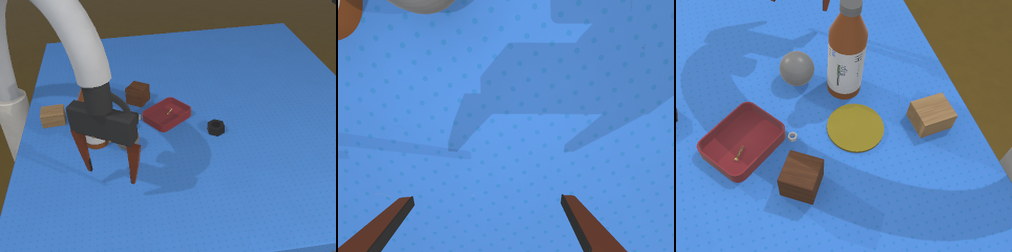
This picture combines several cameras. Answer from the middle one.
> depth check: the point at [550, 226] beyond the point at [657, 70]? Reply YES or NO.
YES
> What's the camera's distance to the point at [621, 177], in centimetres? Reply in plain English.
The camera is separated from the point at [621, 177] by 13.9 cm.
> Given the point at [502, 72] and the point at [479, 202], return the one closer to the camera. Reply in plain English.
In this photo, of the point at [502, 72] and the point at [479, 202], the one closer to the camera is the point at [502, 72].
> Estimate depth: the point at [590, 206]. Answer in centimetres. Reply in plain English.
In camera coordinates, the point at [590, 206] has a depth of 14.6 cm.
> Range to the point at [672, 51], in centimetres? Reply in plain English.
From the viewpoint of this photo, the point at [672, 51] is 11.4 cm away.
